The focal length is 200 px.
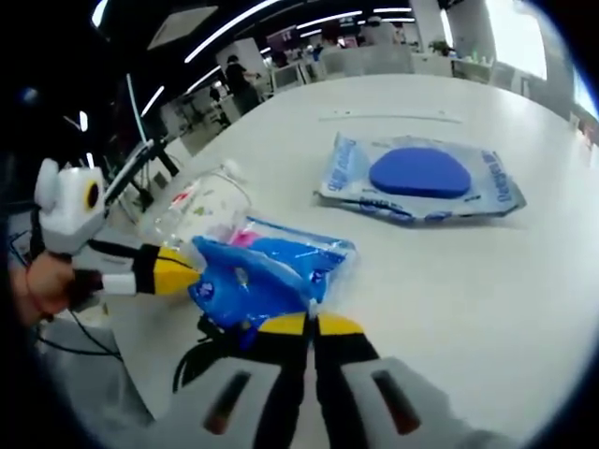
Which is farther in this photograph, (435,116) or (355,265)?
(435,116)

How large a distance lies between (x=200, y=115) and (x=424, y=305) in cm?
608.3

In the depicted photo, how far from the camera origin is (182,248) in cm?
16.9

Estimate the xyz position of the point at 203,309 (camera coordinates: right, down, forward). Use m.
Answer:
(-0.095, 0.075, 0.150)

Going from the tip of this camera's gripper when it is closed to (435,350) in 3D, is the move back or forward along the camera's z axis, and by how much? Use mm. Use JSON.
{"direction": "back", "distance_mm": 39}

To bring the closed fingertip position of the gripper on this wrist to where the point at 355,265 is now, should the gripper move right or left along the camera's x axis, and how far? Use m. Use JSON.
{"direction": "right", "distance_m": 0.026}

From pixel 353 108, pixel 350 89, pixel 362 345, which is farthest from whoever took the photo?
pixel 350 89

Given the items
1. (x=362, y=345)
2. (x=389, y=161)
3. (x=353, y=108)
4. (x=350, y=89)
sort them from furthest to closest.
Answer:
(x=350, y=89) > (x=353, y=108) > (x=389, y=161) > (x=362, y=345)

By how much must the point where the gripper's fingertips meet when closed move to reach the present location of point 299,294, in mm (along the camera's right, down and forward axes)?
(-17, -13, -7)

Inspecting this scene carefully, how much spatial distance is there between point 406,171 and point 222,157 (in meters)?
0.410

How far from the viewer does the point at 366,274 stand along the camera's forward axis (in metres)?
0.143

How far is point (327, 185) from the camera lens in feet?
0.650

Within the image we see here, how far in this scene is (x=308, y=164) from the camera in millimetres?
268

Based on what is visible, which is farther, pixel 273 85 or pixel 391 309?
pixel 273 85

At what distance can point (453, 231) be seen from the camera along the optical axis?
136 millimetres

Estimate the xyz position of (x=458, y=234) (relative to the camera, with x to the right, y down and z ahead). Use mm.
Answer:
(129, 6, 132)

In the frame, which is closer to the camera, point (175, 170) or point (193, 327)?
point (193, 327)

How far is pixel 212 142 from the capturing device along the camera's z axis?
0.585 m

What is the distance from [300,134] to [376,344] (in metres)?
0.359

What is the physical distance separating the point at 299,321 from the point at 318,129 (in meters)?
0.338

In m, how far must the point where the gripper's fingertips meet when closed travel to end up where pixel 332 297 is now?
0.014

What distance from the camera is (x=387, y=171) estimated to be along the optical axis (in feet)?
0.616

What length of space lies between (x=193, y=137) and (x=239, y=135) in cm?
510.2

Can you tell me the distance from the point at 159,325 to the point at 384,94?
649 mm

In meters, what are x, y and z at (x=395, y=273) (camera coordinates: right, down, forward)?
(0.066, 0.035, 0.135)

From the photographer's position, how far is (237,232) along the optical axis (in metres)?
0.201

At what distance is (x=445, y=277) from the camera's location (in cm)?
11.7
